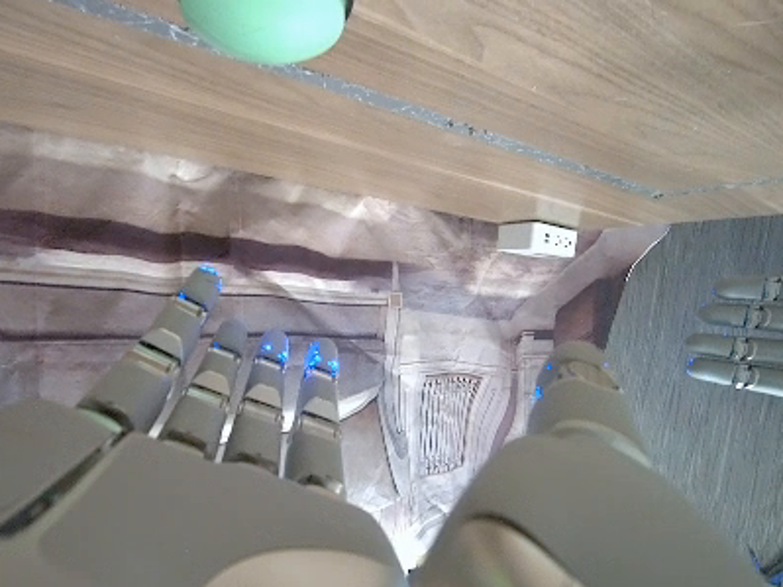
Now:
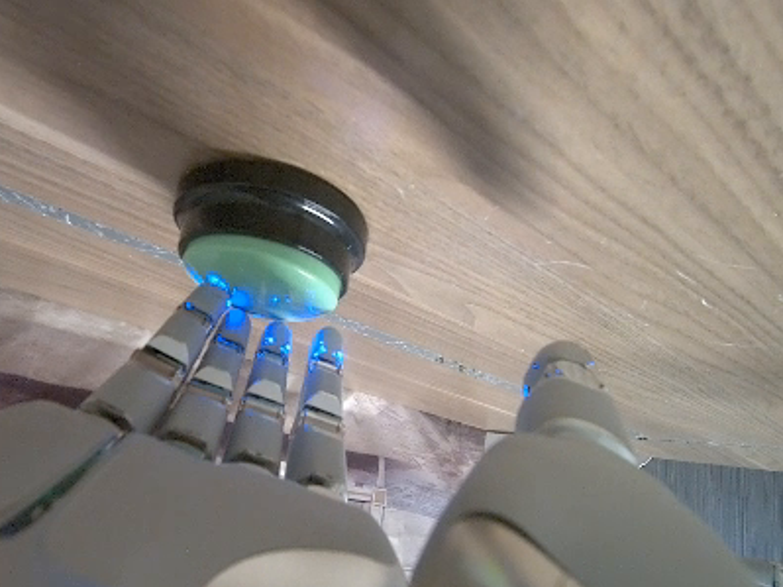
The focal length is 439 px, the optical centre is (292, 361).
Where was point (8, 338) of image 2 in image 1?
[15, 175]
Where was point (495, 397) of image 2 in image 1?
[507, 170]
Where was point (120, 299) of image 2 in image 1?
[115, 110]
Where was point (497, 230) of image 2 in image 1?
out of view
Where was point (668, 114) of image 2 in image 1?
out of view
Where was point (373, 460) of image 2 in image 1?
[387, 266]
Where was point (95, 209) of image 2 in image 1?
out of view
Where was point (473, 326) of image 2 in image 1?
[482, 62]
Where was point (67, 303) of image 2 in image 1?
[61, 130]
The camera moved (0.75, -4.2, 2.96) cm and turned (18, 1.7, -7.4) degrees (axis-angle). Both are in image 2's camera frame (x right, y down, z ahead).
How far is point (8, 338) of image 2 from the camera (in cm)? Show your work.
Match in image 1: (15, 175)
Lens distortion: small, but non-square pixels can throw off triangulation
Depth by eye ≈ 43.2 cm
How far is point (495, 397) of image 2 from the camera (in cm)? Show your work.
Match in image 1: (507, 170)
Lens distortion: small, but non-square pixels can throw off triangulation
Depth by eye ≈ 49.1 cm
